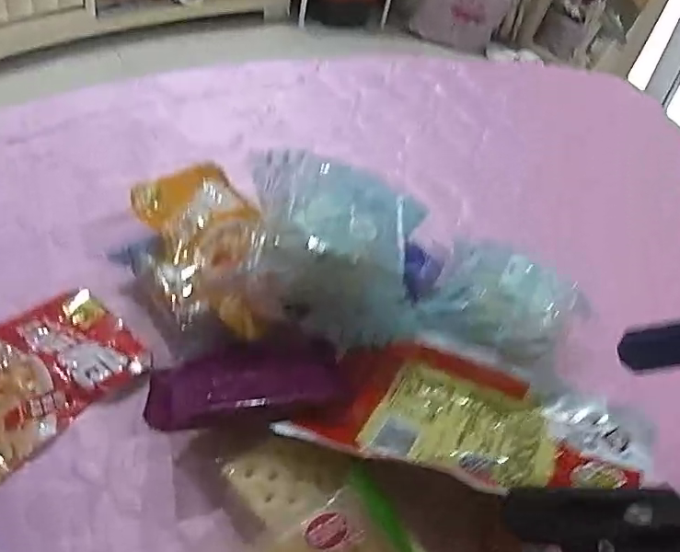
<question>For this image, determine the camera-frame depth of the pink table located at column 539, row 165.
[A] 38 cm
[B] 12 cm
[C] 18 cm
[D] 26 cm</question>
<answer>A</answer>
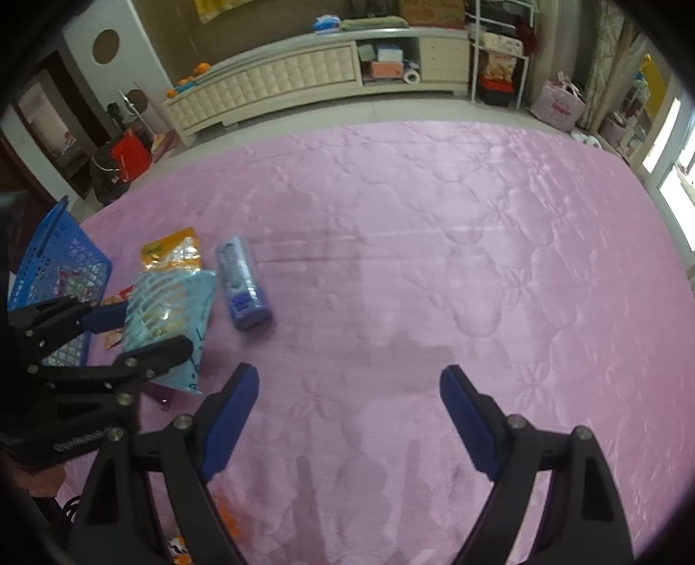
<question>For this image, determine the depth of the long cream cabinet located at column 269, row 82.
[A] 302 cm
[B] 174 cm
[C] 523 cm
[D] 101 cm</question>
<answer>D</answer>
